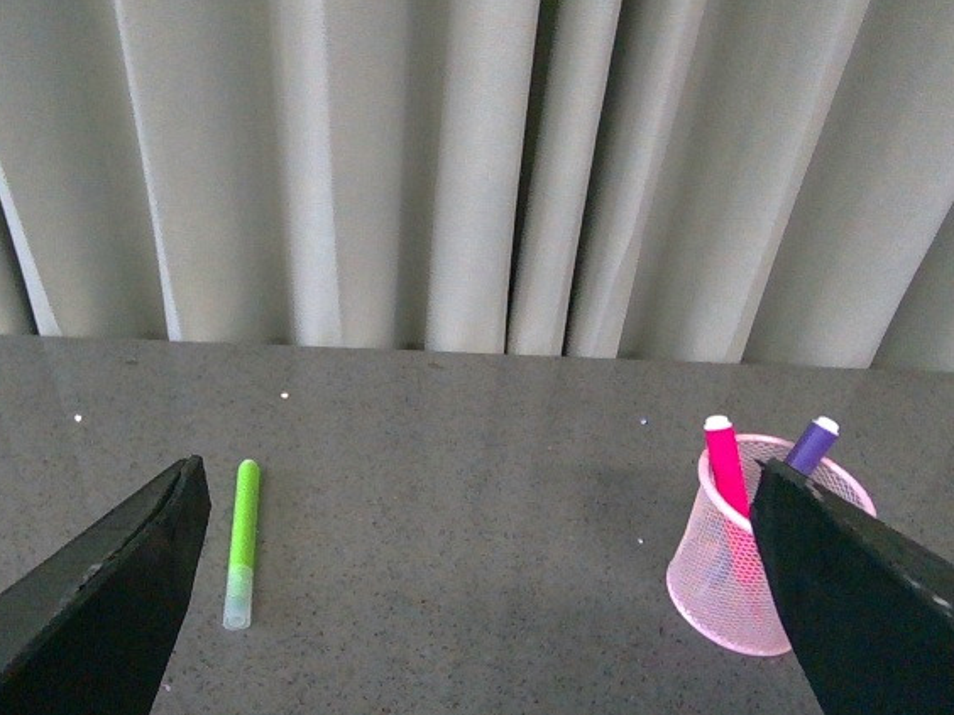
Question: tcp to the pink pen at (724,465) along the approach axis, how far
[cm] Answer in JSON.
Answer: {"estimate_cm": 20.0}

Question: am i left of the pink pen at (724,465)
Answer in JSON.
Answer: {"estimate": true}

